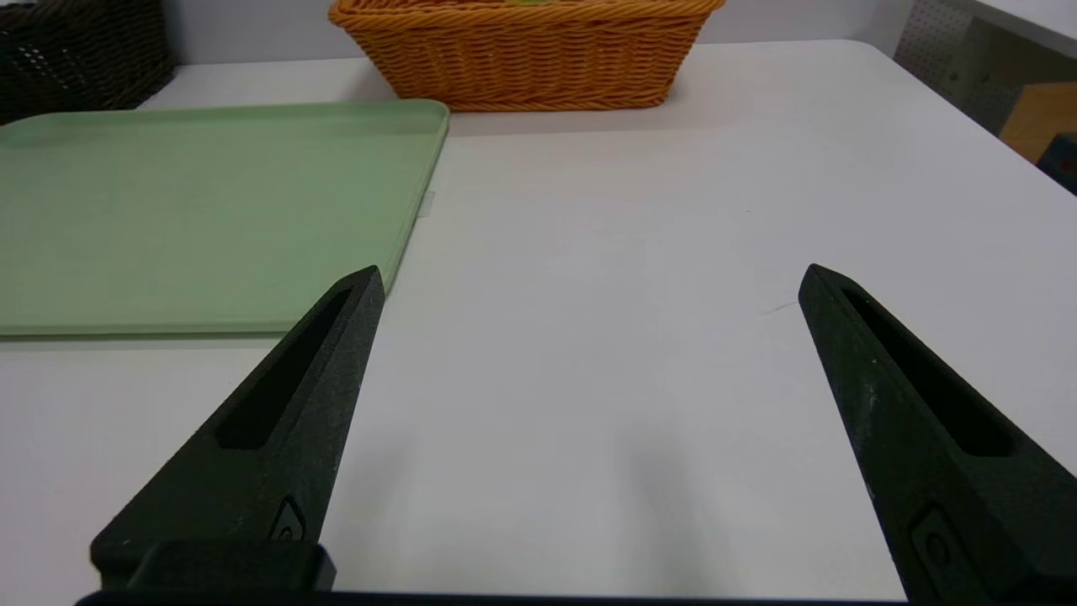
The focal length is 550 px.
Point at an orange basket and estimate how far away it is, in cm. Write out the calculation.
Location: (488, 55)
Opposite edges: (368, 55), (685, 55)
Span in the image = 685 - 368 = 317 px
True span ≈ 24.2 cm
Depth = focal length · true span / span in the image = 550 · 24.2 / 317 = 42.0 cm
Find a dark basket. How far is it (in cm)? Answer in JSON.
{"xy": [87, 60], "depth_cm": 45.3}
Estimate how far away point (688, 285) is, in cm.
28.2
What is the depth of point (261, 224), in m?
0.34
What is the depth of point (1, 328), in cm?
27.9
